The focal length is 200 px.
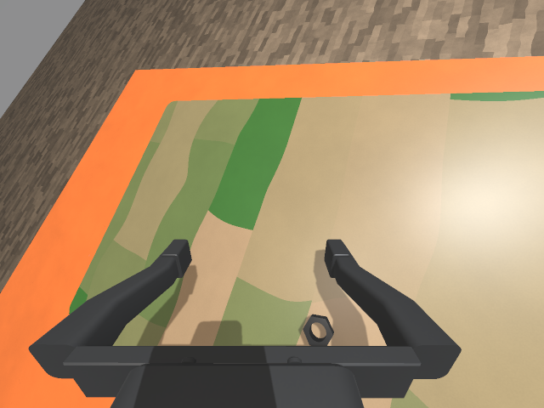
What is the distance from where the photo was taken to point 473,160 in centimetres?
13.3

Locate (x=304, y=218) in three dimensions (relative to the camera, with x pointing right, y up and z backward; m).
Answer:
(0.026, -0.011, -0.159)

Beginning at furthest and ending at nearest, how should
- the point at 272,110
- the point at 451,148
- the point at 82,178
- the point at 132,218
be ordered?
the point at 82,178 > the point at 132,218 > the point at 272,110 > the point at 451,148

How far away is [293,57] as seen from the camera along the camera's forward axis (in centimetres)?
115.9

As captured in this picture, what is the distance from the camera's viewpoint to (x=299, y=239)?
155 mm

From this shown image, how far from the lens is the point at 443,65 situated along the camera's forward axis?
16.0 cm

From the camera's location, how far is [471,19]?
0.865 meters

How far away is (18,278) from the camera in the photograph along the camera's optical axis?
0.266 meters

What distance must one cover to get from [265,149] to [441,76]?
0.492 feet

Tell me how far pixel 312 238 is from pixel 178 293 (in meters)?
0.126

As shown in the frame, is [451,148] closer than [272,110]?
Yes

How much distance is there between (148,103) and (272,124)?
0.211 m

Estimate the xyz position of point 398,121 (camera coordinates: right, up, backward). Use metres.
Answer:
(0.098, 0.064, -0.158)

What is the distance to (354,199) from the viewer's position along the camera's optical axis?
0.151m

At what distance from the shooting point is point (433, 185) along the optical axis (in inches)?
5.35

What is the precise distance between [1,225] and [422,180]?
2.895m

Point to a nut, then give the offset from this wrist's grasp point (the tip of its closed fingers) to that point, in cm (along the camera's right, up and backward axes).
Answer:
(312,337), offset (3.5, -5.3, 0.8)

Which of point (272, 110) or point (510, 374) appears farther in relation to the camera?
point (272, 110)
